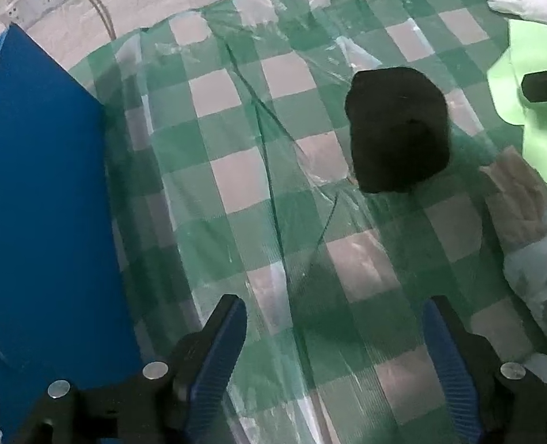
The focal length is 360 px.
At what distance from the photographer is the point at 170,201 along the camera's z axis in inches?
7.82

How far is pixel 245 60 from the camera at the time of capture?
0.229 m

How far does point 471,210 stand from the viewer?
7.14 inches

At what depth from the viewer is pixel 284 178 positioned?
0.200 metres

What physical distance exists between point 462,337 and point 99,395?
96mm

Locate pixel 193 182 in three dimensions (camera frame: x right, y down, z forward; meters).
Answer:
(-0.047, -0.023, 0.202)

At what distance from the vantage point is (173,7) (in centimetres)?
71.5

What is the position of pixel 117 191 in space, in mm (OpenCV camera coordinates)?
(-106, -19, 222)

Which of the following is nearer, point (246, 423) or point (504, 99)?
point (246, 423)

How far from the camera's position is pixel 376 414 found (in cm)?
15.4

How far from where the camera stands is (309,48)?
0.225 meters

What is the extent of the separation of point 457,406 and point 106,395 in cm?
8.8

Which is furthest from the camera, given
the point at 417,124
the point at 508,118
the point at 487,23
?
the point at 487,23

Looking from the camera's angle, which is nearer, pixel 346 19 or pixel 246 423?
pixel 246 423

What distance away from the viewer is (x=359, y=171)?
171mm

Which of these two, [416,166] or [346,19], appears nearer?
[416,166]

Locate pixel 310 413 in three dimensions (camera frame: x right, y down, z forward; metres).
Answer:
(0.015, 0.094, 0.155)

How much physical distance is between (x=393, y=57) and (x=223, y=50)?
4.77 inches

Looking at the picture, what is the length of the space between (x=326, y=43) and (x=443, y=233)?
0.500 feet

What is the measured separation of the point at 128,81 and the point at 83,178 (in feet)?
0.288

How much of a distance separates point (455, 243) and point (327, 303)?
80mm

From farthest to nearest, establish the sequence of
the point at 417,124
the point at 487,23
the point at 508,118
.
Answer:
the point at 487,23 → the point at 508,118 → the point at 417,124

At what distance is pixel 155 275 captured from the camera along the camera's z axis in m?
0.197
